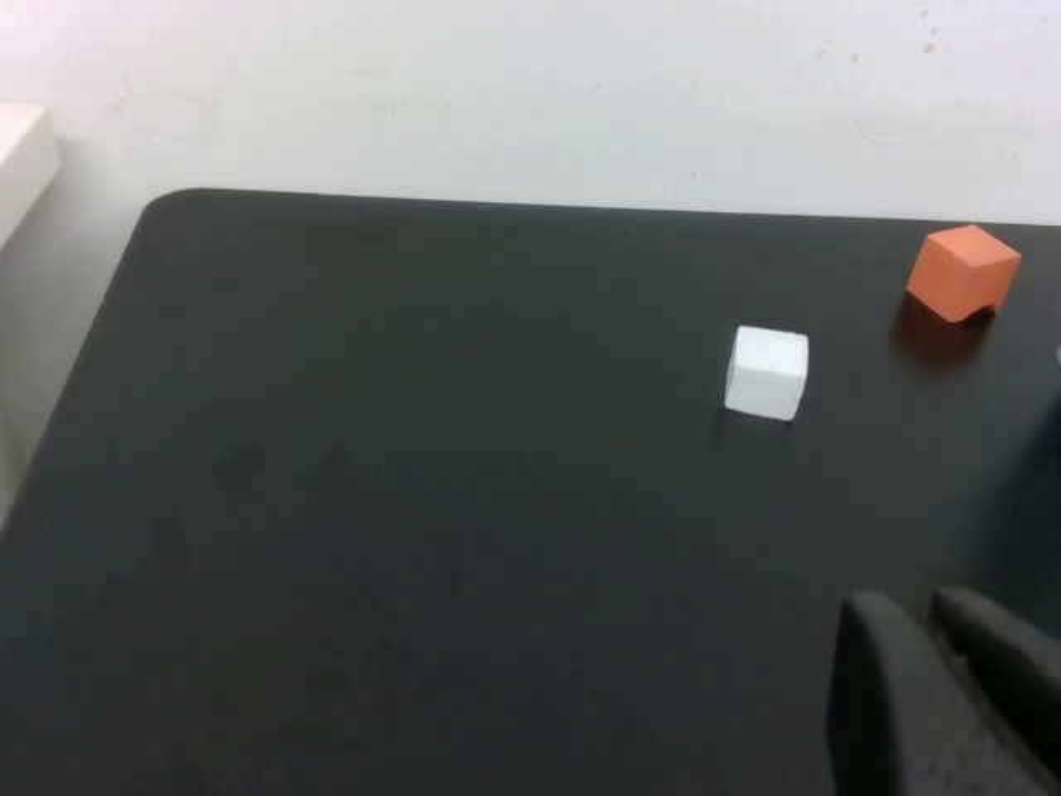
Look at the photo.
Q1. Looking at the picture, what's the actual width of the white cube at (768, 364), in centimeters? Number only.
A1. 3.4

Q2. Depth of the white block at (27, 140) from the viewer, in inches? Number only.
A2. 20.0

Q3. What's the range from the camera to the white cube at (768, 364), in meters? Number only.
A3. 0.464

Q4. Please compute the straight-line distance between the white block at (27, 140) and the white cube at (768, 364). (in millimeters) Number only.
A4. 380

